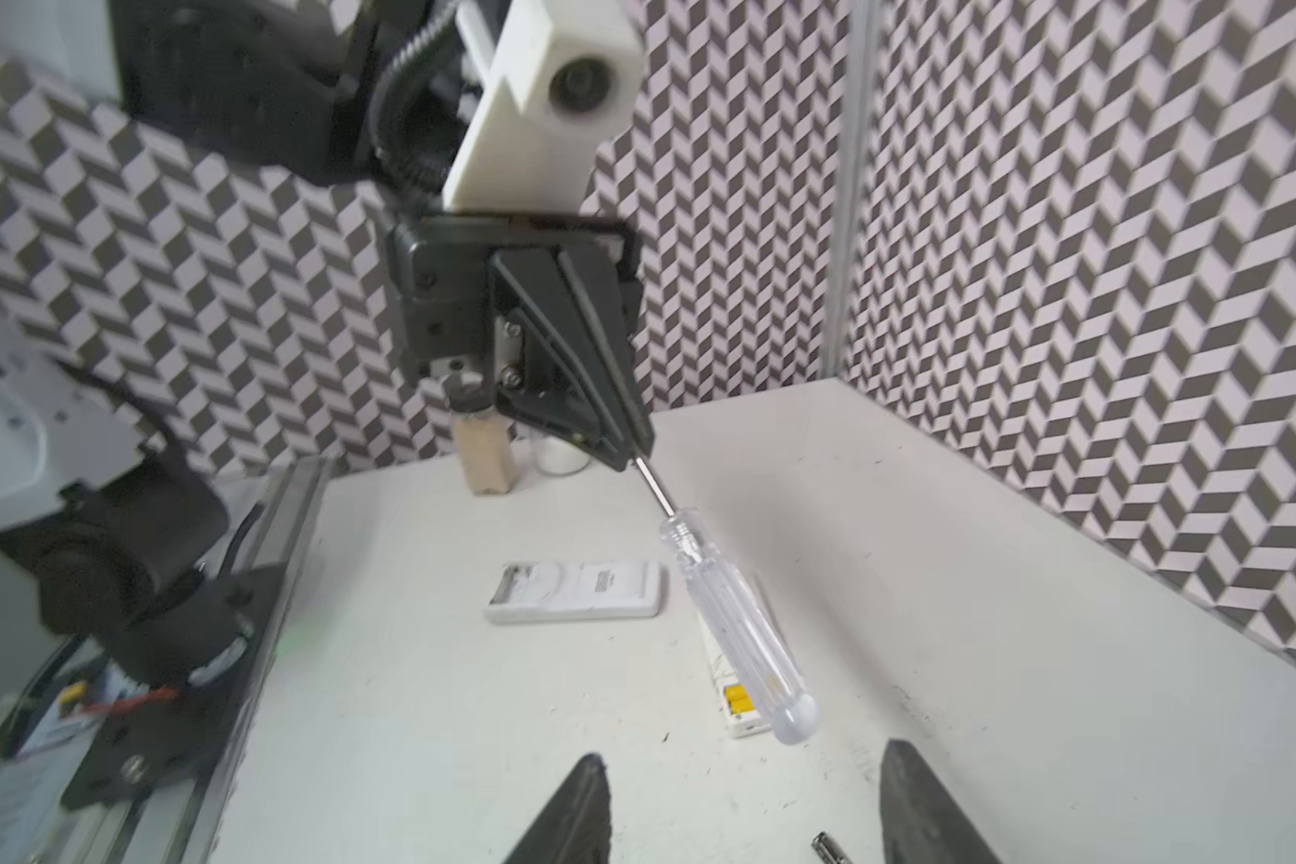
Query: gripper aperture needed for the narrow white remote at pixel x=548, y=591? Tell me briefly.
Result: 0.051 m
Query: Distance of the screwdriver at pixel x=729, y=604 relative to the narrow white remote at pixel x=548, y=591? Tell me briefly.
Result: Close to 0.313 m.
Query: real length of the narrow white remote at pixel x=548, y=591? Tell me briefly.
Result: About 0.141 m, I think.
